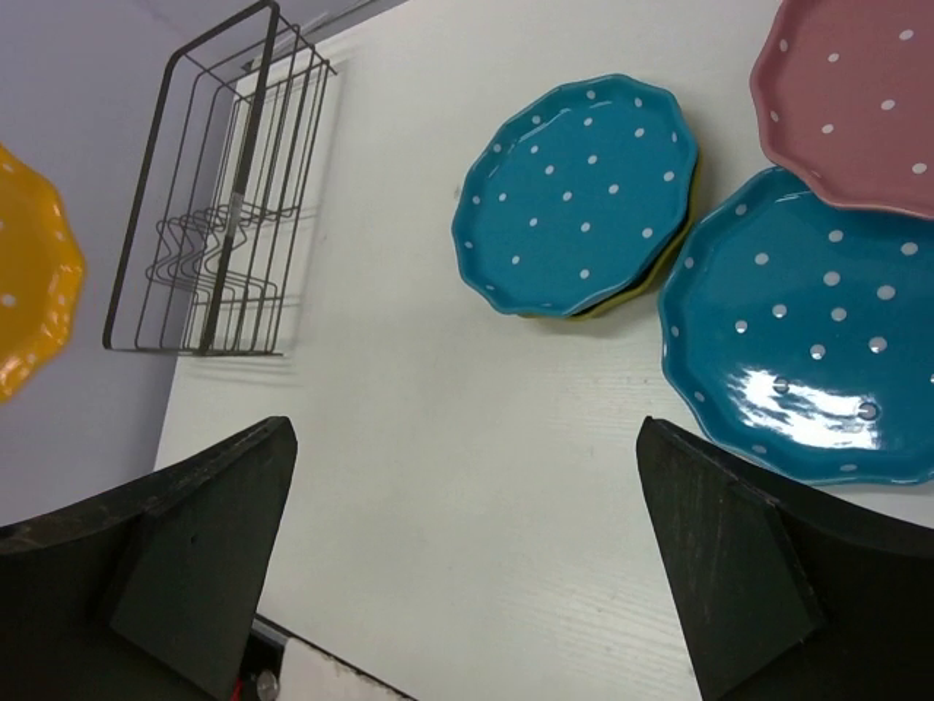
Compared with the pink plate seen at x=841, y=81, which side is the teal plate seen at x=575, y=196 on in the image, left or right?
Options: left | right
left
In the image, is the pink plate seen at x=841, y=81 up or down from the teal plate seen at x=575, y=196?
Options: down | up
up
